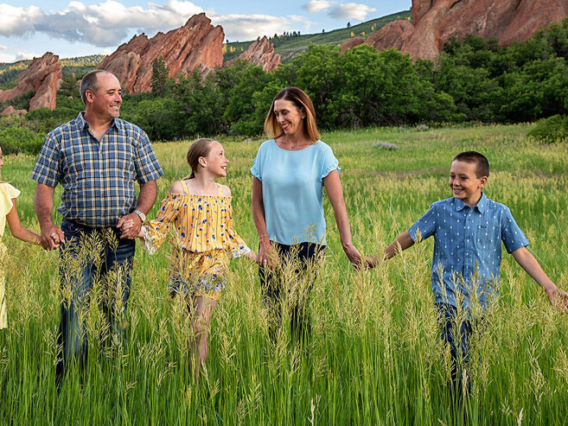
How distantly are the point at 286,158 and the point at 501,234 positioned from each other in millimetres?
1530

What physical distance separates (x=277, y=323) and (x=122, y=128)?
2.10m

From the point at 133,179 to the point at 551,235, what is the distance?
19.1ft

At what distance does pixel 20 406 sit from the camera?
8.34 feet

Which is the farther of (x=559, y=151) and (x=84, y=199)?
(x=559, y=151)

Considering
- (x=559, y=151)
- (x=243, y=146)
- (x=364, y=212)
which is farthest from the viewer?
(x=243, y=146)

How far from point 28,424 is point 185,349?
863mm

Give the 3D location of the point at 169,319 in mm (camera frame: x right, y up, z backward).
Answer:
(-759, -688, -3381)

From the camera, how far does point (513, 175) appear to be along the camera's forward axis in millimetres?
13764

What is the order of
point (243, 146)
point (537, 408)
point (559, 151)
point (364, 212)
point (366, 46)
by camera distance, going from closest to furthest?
point (537, 408) < point (364, 212) < point (559, 151) < point (243, 146) < point (366, 46)

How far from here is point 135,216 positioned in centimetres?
377

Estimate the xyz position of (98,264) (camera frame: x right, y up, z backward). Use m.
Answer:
(-1.11, -0.31, -3.03)

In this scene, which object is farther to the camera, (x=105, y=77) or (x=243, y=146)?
(x=243, y=146)

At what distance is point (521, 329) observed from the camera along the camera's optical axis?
2828 mm

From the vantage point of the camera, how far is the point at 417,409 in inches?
102

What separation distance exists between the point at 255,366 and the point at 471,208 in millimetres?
1722

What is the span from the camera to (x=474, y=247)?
344cm

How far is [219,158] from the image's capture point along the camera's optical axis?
3.82 m

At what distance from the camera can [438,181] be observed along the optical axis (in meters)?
13.8

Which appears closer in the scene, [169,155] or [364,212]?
[364,212]

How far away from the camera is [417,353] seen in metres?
3.19

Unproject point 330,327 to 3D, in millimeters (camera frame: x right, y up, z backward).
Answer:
(312, -791, -3783)

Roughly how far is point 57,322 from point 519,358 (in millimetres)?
3012
